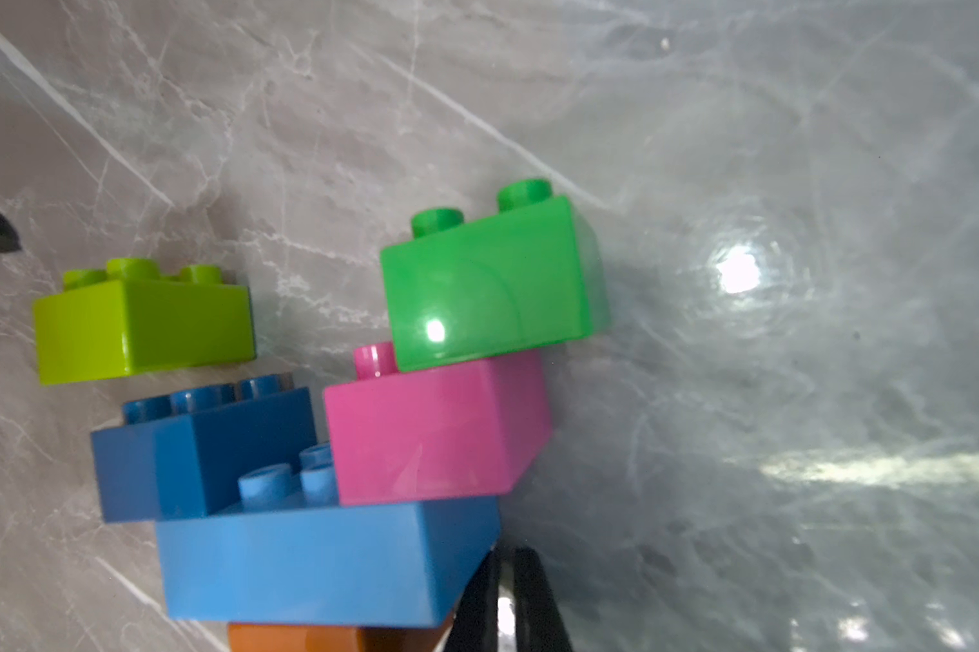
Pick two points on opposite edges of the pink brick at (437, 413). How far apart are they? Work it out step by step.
Physical size ≈ 1.9 cm
Edge pixels: (434, 368), (444, 498)
Size in the image = √((444 - 434)² + (498 - 368)²) = 130 px
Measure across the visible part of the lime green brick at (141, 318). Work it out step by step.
Physical size ≈ 2.5 cm
Edge pixels: (134, 258), (148, 371)
Size in the image = √((148 - 134)² + (371 - 258)²) = 114 px
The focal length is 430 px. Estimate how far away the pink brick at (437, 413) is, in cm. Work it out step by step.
Distance = focal length · physical size / size in the image = 430 · 1.9 / 130 = 6.3 cm
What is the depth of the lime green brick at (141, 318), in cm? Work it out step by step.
Distance = focal length · physical size / size in the image = 430 · 2.5 / 114 = 9.4 cm
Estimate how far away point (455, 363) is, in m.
0.068
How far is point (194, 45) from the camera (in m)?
0.125
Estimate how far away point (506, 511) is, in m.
0.099
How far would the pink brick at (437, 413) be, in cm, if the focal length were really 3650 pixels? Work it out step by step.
Distance = focal length · physical size / size in the image = 3650 · 1.9 / 130 = 53.3 cm
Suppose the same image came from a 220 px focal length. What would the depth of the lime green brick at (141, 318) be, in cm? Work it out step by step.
Distance = focal length · physical size / size in the image = 220 · 2.5 / 114 = 4.8 cm
